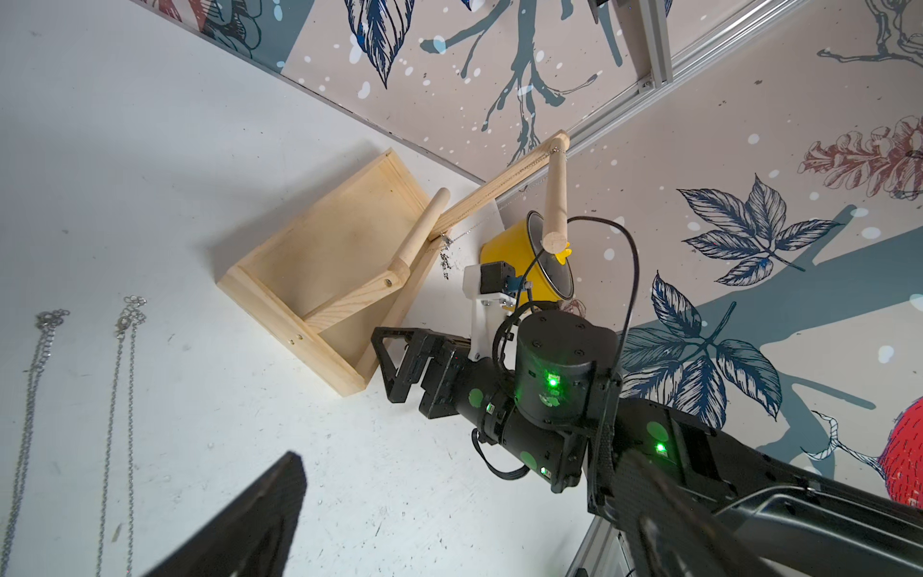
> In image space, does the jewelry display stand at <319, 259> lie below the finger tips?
no
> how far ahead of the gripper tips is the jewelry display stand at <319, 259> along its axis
0.271 m
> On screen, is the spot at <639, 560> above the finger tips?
no
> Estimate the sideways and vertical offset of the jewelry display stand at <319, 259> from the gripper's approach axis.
left by 0.156 m, down by 0.054 m
